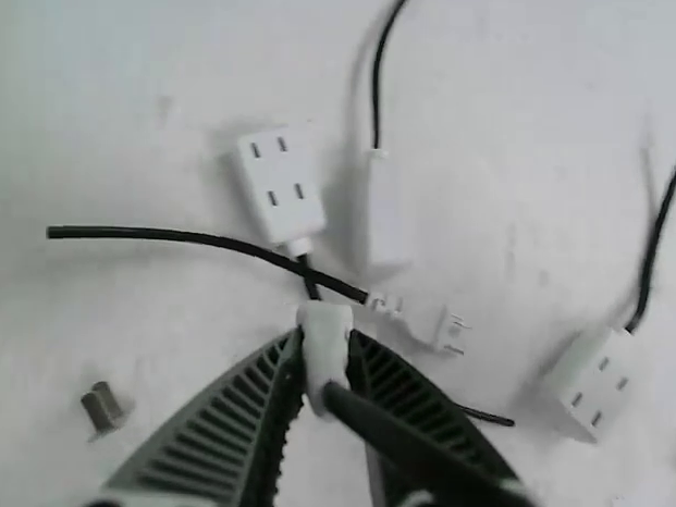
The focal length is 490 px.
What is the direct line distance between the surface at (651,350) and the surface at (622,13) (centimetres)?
~18.7 centimetres
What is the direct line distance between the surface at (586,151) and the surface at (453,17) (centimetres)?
~9.9 centimetres
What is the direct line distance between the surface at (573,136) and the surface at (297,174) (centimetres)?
~14.9 centimetres
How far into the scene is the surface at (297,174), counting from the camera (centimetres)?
~21.8 centimetres
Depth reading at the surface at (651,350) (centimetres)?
~24.1 centimetres
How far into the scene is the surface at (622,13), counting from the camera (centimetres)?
~27.7 centimetres
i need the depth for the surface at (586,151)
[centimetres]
~25.7 centimetres
